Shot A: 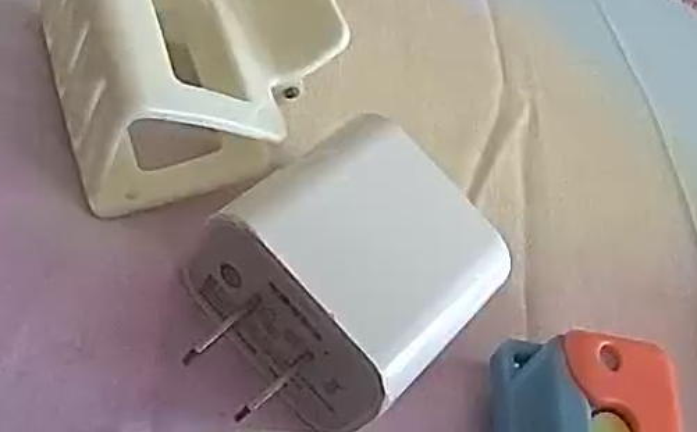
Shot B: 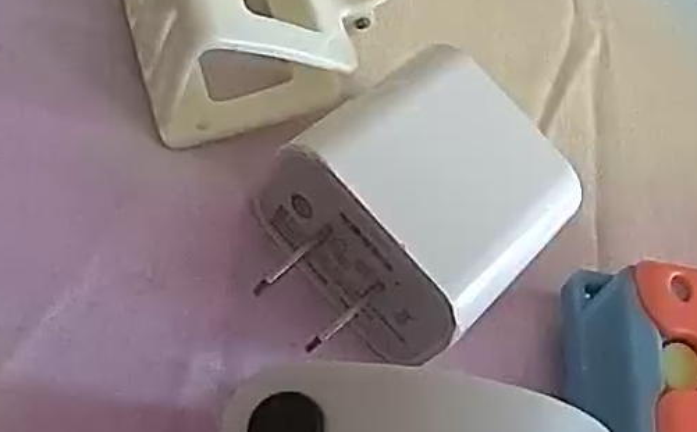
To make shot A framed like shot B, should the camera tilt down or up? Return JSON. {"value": "down"}
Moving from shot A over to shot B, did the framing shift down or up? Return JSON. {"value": "down"}
